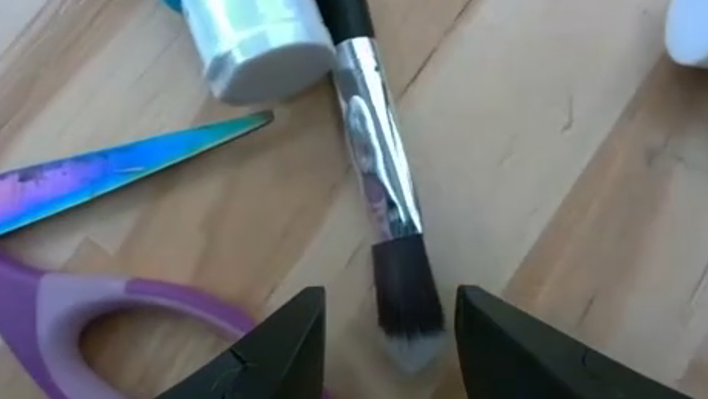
[request] Let me know whether the thin dark-handled brush located at [374, 167] is farther from the camera than 20 cm. (yes/no)
[reply] No.
[request] What's the distance to point [367, 167] from the camera position? (Unit: cm) Leave out the unit.
[reply] 11.3
[request] From this vantage point, how far off is point [257, 113]? (Unit: cm) Leave out the unit.
[reply] 11.8
